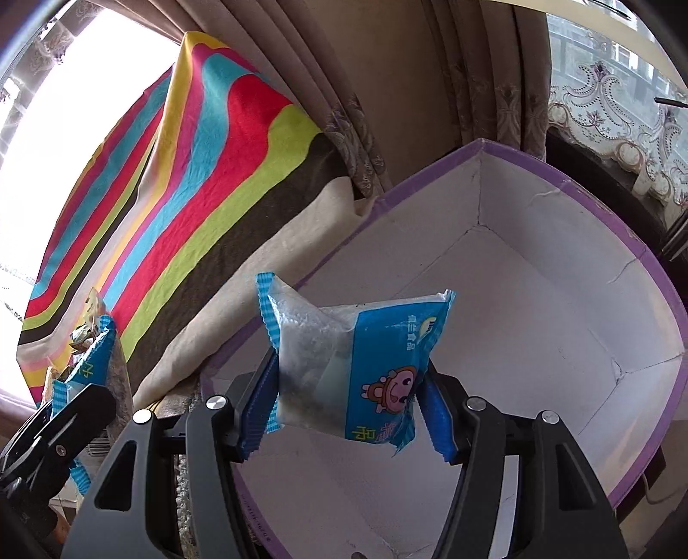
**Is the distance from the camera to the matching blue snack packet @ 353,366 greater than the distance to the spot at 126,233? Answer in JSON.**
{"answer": false}

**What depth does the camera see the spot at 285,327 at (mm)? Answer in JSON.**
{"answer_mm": 100}

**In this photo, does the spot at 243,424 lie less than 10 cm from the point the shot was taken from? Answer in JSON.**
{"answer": true}

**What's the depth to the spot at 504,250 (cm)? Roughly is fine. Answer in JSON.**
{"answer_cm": 24}

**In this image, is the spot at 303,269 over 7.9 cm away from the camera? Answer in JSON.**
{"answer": true}

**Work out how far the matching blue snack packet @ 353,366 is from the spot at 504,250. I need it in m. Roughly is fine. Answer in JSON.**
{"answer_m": 0.23}

